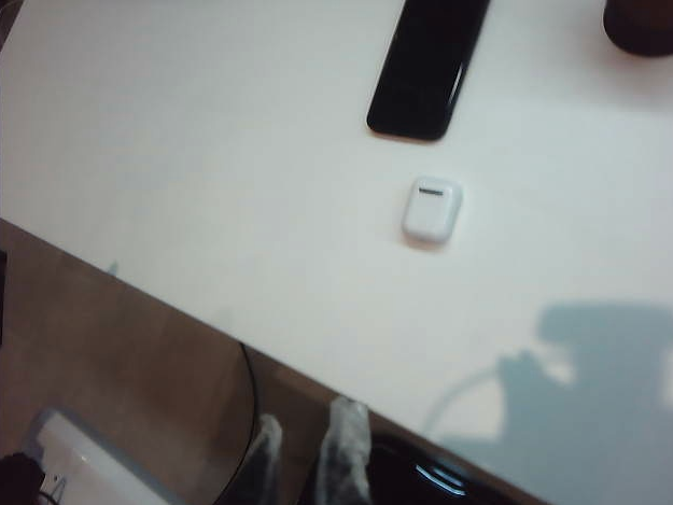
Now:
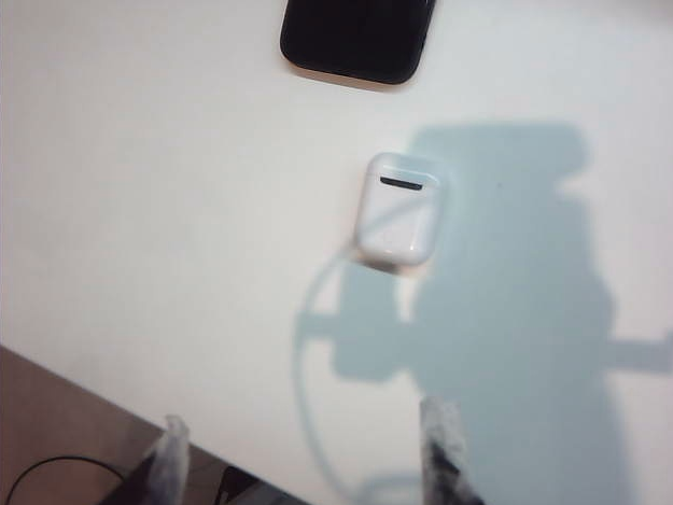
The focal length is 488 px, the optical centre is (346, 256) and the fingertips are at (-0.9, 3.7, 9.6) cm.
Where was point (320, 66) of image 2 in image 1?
[389, 131]
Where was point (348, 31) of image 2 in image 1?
[407, 111]
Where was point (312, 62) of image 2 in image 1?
[385, 129]
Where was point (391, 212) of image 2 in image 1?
[424, 207]
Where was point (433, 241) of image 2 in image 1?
[450, 228]
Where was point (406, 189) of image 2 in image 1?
[434, 195]
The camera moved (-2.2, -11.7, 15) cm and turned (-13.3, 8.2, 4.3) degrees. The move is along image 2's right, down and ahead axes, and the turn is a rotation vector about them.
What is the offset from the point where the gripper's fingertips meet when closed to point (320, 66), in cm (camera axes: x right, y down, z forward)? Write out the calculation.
Match in image 1: (389, 131)
Lens distortion: small
Without the rotation = (389, 131) rotated by (13.3, -8.2, -4.3) degrees = (305, 0)
Parallax in y = 0 - 66 = -66 px
Pixels from centre = 0 - 256 = -256 px
Depth = (focal length × move down - pixels from centre × move ahead) / parallax = (488 × (-11.7) - (-256) × 15) / (-66) = (-5709.6 - (-3840)) / (-66) = -1869.6 / (-66) = 28.3 cm
Right of the camera = (x - centre x) × depth / focal length = (320 - 346) × 28.3 / 488 = -1.5 cm
Down from the camera = (y - centre y) × depth / focal length = (66 - 256) × 28.3 / 488 = -11.0 cm
Offset = (right, down, depth) - fingertips = (-1.5, -11.0, 28.3) - (-0.9, 3.7, 9.6) = (-0.6, -14.7, 18.7) cm
Between the fingers? no
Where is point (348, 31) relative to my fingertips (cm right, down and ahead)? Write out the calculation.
Match in image 1: (407, 111)
Lens distortion: small
Without the rotation = (407, 111) rotated by (13.3, -8.2, -4.3) degrees = (323, -25)
Parallax in y = -25 - 31 = -56 px
Pixels from centre = -25 - 256 = -281 px
Depth = (focal length × move down - pixels from centre × move ahead) / parallax = (488 × (-11.7) - (-281) × 15) / (-56) = (-5709.6 - (-4215)) / (-56) = -1494.6 / (-56) = 26.7 cm
Right of the camera = (x - centre x) × depth / focal length = (348 - 346) × 26.7 / 488 = 0.1 cm
Down from the camera = (y - centre y) × depth / focal length = (31 - 256) × 26.7 / 488 = -12.3 cm
Offset = (right, down, depth) - fingertips = (0.1, -12.3, 26.7) - (-0.9, 3.7, 9.6) = (1.0, -16.0, 17.1) cm
Between the fingers? no
